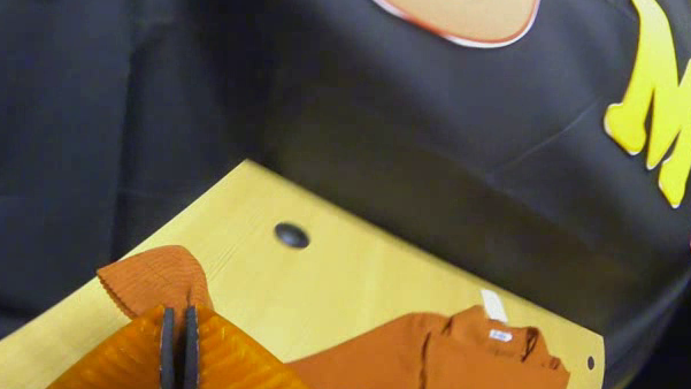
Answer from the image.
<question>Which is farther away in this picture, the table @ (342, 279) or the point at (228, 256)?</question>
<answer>The table @ (342, 279) is more distant.</answer>
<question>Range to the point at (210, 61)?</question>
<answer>52.0 cm or so.</answer>
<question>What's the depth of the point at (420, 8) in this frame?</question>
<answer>The point at (420, 8) sits about 42.7 cm away.</answer>
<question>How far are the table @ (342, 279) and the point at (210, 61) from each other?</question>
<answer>Straight line: 42.0 cm.</answer>
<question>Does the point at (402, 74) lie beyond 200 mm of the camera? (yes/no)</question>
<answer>Yes.</answer>
